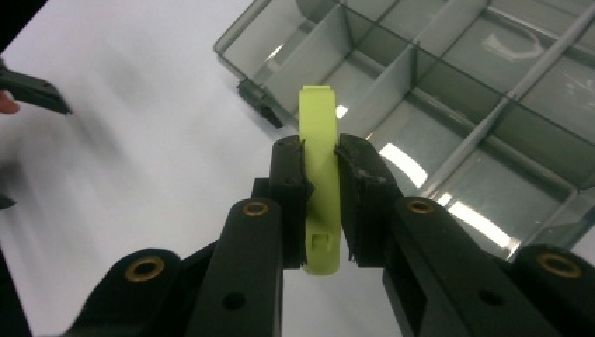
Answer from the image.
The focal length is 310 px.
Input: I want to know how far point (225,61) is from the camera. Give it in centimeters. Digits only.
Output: 18.0
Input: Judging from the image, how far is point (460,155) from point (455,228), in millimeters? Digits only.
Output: 93
